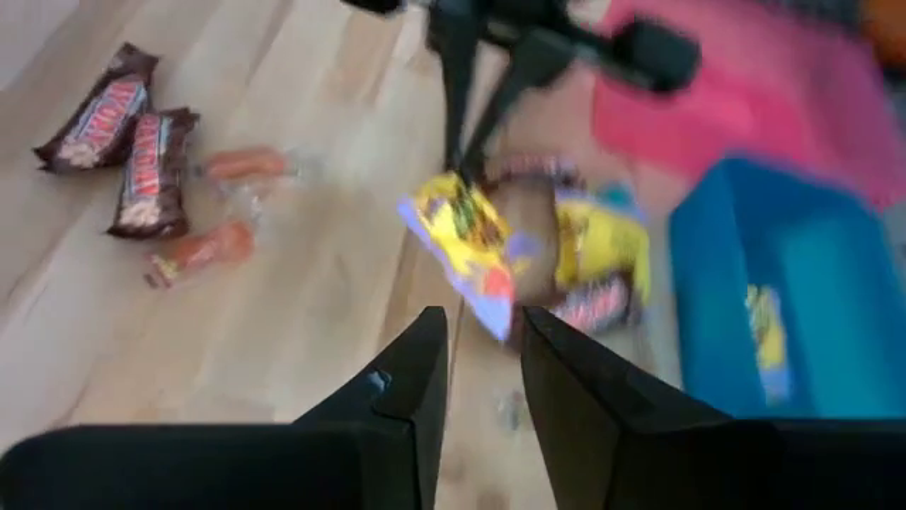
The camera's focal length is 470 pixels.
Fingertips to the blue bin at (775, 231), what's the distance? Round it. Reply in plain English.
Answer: It measures 15 in.
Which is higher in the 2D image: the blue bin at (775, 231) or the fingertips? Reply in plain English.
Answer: In the 2D image, the blue bin at (775, 231) appears higher than the fingertips.
